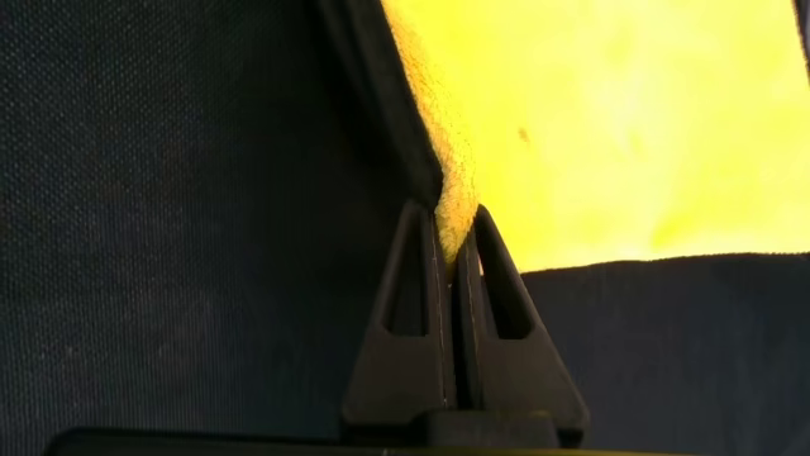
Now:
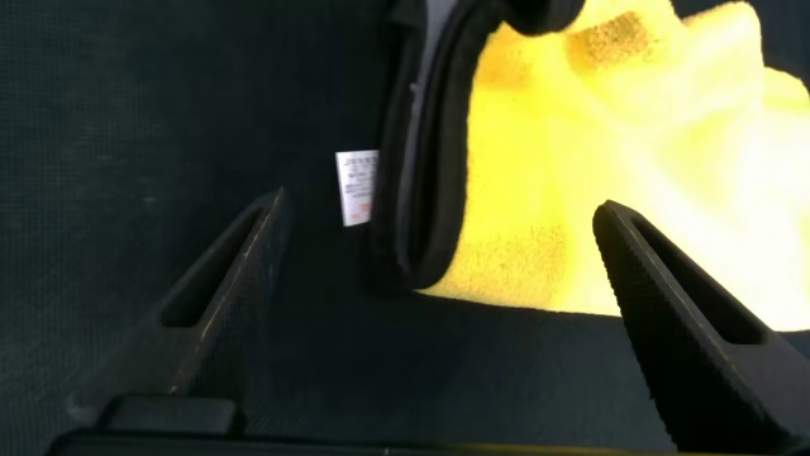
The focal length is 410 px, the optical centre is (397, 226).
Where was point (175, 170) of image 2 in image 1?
out of view
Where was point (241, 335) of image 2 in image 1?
on the gripper
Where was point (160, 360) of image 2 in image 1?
on the gripper
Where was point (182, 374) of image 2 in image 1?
on the gripper
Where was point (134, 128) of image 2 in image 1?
out of view
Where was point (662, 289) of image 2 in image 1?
on the gripper
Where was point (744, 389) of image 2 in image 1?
on the gripper
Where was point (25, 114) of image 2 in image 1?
out of view
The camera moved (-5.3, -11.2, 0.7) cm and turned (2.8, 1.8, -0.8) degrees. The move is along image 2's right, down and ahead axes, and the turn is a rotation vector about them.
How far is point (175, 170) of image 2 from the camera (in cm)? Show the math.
Match in image 1: out of view, so can't triangulate
Depth by eye ≈ 11.9 cm
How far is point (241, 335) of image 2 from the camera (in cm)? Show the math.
Match in image 1: it moves with the camera, so can't triangulate
Depth by eye ≈ 8.7 cm
